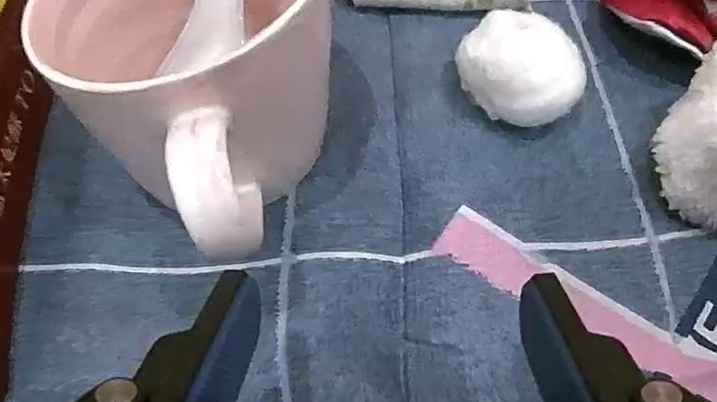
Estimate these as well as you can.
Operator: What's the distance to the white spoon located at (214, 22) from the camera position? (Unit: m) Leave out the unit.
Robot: 0.19
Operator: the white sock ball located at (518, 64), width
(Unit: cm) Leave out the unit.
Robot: 4
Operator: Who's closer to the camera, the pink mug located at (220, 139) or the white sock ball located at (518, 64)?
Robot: pink mug
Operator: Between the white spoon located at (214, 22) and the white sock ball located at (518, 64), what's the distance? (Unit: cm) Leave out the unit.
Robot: 10
